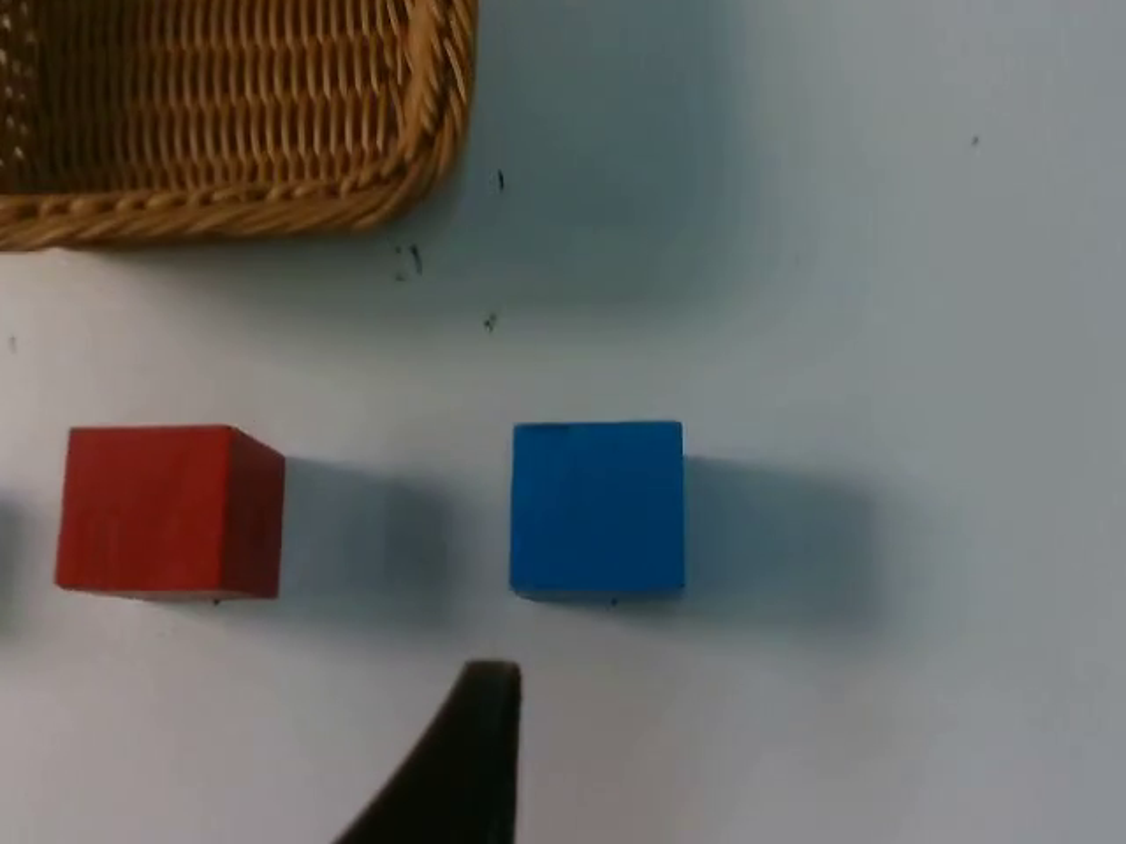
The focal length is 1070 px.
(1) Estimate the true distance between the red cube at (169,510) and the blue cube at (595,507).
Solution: 4.9 inches
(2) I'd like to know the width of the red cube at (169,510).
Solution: 2.6 inches
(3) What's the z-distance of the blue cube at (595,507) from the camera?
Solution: 11.9 inches
